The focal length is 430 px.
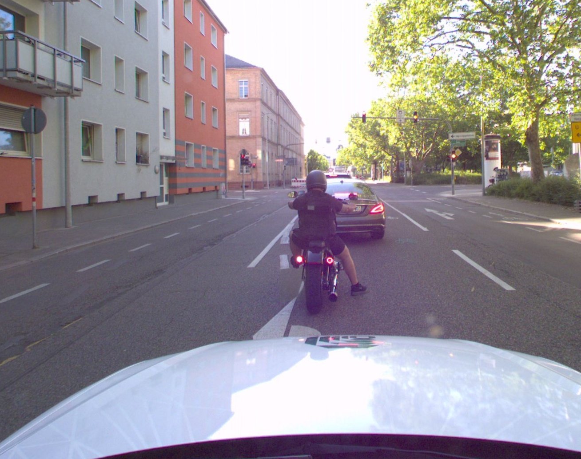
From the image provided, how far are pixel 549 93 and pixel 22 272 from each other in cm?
2150

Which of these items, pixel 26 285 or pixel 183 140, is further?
pixel 183 140

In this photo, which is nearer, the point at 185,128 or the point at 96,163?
the point at 96,163

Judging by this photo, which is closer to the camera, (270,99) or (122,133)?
(122,133)

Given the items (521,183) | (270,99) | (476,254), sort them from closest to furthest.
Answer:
(476,254) → (521,183) → (270,99)

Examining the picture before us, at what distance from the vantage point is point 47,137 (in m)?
13.1

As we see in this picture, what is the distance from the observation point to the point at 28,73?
34.9ft

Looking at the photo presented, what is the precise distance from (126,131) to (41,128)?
25.4 feet

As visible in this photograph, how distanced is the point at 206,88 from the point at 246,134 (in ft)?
89.4

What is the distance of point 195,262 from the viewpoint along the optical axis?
327 inches

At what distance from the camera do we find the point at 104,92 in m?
15.9

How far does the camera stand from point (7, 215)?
1232 centimetres

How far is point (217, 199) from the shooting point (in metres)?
29.0

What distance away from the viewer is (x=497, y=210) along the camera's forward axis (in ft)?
56.6

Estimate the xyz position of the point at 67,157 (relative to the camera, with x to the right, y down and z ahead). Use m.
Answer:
(-6.71, -2.23, 13.74)

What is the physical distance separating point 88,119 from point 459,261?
43.2 feet

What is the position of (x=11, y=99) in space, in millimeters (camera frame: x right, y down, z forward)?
(-7195, -3400, 11702)

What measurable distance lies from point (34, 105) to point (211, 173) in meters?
16.3

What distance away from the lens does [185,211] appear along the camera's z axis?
19746 mm

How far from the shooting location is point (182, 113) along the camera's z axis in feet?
76.9

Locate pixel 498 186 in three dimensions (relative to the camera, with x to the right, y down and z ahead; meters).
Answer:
(11.83, -2.40, 23.22)

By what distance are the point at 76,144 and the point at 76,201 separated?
1835 mm

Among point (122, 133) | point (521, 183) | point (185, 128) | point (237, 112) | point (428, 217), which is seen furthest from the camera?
point (237, 112)
